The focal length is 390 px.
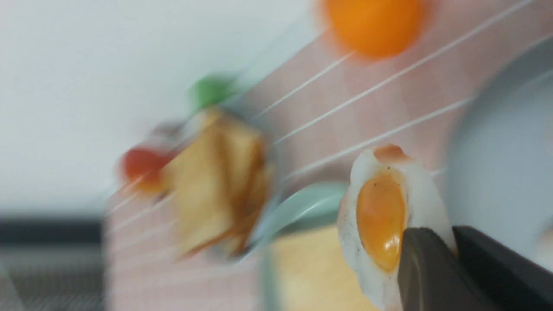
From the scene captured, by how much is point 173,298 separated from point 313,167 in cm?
37.3

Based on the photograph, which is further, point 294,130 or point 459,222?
point 294,130

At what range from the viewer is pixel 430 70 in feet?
0.890

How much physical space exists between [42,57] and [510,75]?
1.398 feet

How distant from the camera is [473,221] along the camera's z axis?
0.235 metres

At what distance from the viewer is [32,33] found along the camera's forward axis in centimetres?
36.5

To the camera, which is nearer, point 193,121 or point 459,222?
point 459,222

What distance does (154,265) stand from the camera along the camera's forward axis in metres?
0.675

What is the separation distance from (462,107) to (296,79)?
0.179m

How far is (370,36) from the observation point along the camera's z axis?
10.80 inches

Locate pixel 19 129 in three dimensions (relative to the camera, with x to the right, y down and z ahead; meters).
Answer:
(-0.393, -0.048, 0.581)

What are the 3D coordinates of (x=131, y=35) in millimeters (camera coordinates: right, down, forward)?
(-152, -127, 392)

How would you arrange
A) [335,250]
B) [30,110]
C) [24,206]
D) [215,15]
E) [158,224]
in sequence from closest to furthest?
[335,250] → [215,15] → [30,110] → [158,224] → [24,206]

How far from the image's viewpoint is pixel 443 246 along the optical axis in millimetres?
97

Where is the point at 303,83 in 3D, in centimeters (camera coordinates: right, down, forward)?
(1.8, -7.7, 38.1)

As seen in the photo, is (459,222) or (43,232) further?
(43,232)

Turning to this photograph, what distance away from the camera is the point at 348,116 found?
1.085 ft

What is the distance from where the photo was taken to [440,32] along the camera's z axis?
0.877 feet

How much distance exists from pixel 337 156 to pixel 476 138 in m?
0.121

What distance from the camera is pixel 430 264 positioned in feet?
0.300

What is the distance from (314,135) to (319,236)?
0.094 metres

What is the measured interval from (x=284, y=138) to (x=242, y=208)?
83 millimetres

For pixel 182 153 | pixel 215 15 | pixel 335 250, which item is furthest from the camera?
pixel 182 153
